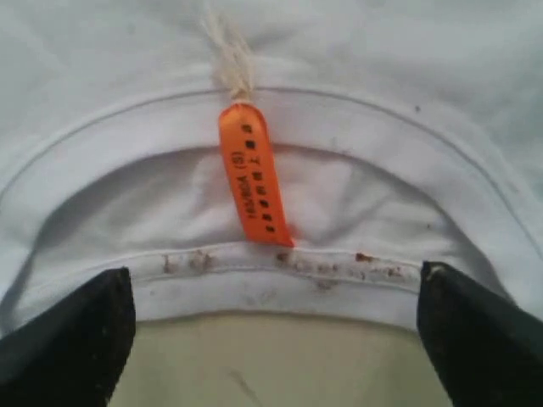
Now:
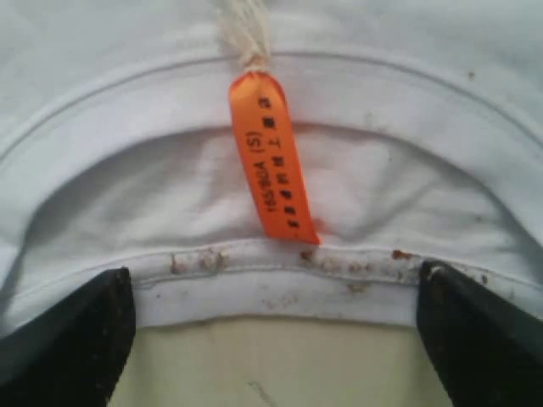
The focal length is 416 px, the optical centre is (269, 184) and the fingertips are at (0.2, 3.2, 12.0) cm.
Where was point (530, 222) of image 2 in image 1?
[470, 231]
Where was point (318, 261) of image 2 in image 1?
[292, 262]
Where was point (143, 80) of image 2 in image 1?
[147, 107]
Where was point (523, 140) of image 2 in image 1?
[462, 162]
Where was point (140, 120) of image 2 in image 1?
[142, 141]
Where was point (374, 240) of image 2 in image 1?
[340, 244]
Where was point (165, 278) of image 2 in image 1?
[158, 277]
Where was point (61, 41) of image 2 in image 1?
[79, 74]
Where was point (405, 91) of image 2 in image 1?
[364, 121]
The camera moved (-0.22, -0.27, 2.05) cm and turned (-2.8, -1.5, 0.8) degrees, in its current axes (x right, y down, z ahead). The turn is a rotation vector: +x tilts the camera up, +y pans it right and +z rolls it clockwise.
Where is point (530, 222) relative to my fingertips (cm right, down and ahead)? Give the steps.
Same point in image 1: (470, 231)
Lens distortion: small
Without the rotation = (470, 231) rotated by (2.8, 1.5, -0.8) degrees = (483, 208)
Parallax in x = 483 - 530 = -47 px
Pixels from centre = 483 - 269 = 214 px
Depth = (focal length × move right - pixels from centre × move ahead) / parallax = (416 × (-0.22) - 214 × 2.05) / (-47) = (-91.52 - 438.7) / (-47) = -530.22 / (-47) = 11.3 cm
Right of the camera = (x - centre x) × depth / focal length = (530 - 269) × 11.3 / 416 = 7.1 cm
Down from the camera = (y - centre y) × depth / focal length = (222 - 184) × 11.3 / 416 = 1.0 cm
Offset = (right, down, depth) - fingertips = (7.1, 1.0, 11.3) - (0.2, 3.2, 12.0) = (6.9, -2.2, -0.7) cm
Between the fingers? no
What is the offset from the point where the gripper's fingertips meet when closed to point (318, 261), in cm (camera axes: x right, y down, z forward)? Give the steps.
Same point in image 1: (292, 262)
Lens distortion: small
Without the rotation = (292, 262) rotated by (2.8, 1.5, -0.8) degrees = (304, 241)
Parallax in y = 241 - 261 = -20 px
Pixels from centre = 241 - 184 = 57 px
Depth = (focal length × move down - pixels from centre × move ahead) / parallax = (416 × (-0.27) - 57 × 2.05) / (-20) = (-112.32 - 116.85) / (-20) = -229.17 / (-20) = 11.5 cm
Right of the camera = (x - centre x) × depth / focal length = (318 - 269) × 11.5 / 416 = 1.4 cm
Down from the camera = (y - centre y) × depth / focal length = (261 - 184) × 11.5 / 416 = 2.1 cm
Offset = (right, down, depth) - fingertips = (1.4, 2.1, 11.5) - (0.2, 3.2, 12.0) = (1.2, -1.1, -0.5) cm
Between the fingers? maybe
